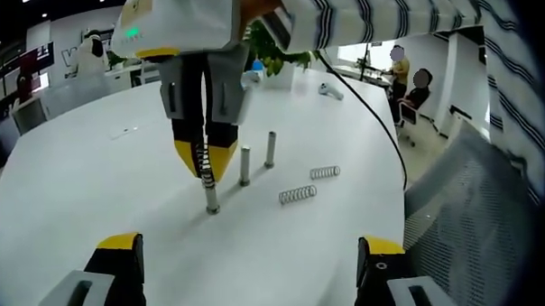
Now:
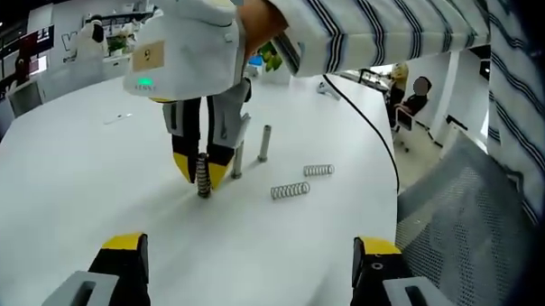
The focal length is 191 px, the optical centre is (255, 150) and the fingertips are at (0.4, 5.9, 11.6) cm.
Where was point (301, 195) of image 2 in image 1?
[309, 198]
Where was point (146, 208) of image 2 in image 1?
[153, 218]
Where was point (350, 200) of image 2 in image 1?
[357, 200]
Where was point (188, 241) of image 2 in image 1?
[195, 251]
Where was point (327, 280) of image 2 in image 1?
[333, 285]
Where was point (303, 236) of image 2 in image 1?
[311, 240]
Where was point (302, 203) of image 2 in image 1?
[309, 207]
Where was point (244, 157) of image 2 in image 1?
[251, 163]
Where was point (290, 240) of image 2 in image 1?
[299, 244]
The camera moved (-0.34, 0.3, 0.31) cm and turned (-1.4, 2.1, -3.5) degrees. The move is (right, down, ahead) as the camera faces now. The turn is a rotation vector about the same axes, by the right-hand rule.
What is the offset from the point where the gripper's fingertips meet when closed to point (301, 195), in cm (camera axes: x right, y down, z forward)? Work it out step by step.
Match in image 1: (309, 198)
Lens distortion: small
With the camera's turn undone = (309, 198) rotated by (1.4, -2.1, 3.5) degrees = (298, 196)
Disparity in x = 298 - 301 = -3 px, too small to triangulate
Depth ~ 24.8 cm
Right of the camera ~ 6.3 cm
Down from the camera ~ 6.1 cm
From the fingertips = (right, down, depth) - fingertips = (6.3, 6.1, 24.8) - (0.4, 5.9, 11.6) = (5.9, 0.2, 13.2) cm
Between the fingers? no
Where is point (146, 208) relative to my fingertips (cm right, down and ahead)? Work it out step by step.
Match in image 1: (153, 218)
Lens distortion: too large to triangulate
Depth ~ 19.2 cm
Right of the camera ~ -12.8 cm
Down from the camera ~ 6.8 cm
From the fingertips = (right, down, depth) - fingertips = (-12.8, 6.8, 19.2) - (0.4, 5.9, 11.6) = (-13.2, 0.9, 7.6) cm
Between the fingers? no
